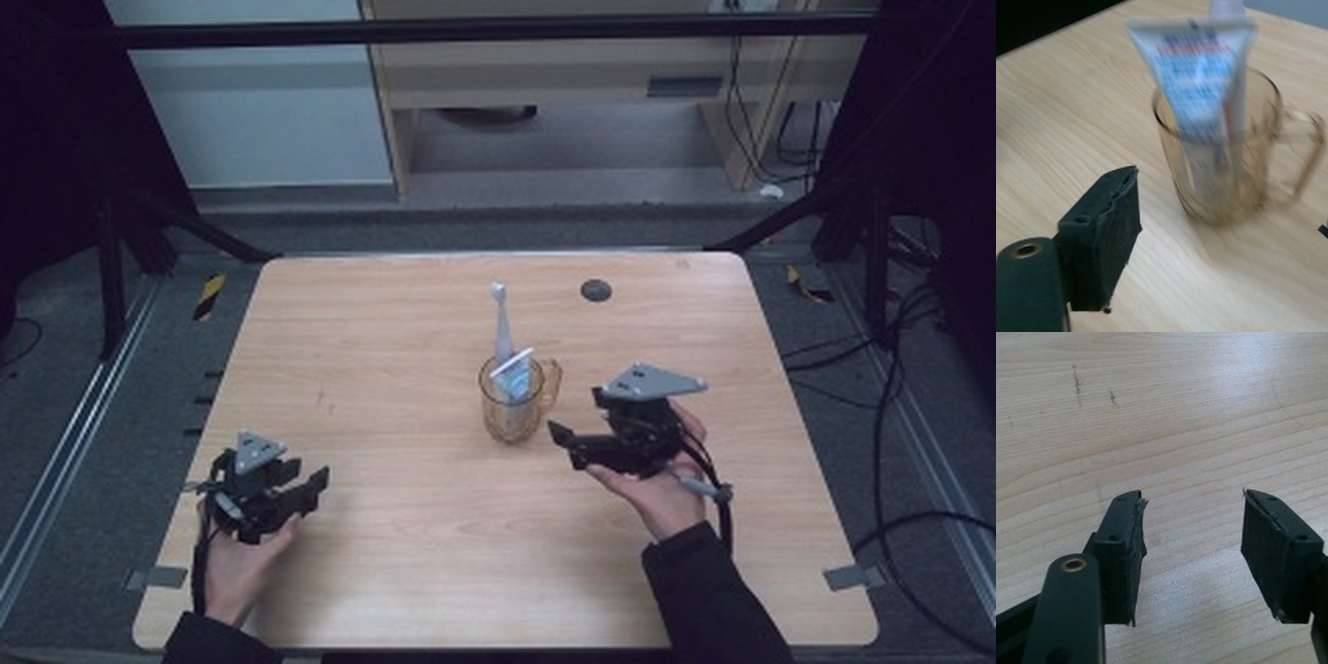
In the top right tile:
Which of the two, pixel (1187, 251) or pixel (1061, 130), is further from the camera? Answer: pixel (1061, 130)
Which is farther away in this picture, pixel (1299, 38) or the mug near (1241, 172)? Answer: pixel (1299, 38)
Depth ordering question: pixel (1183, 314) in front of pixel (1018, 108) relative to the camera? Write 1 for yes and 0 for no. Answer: 1
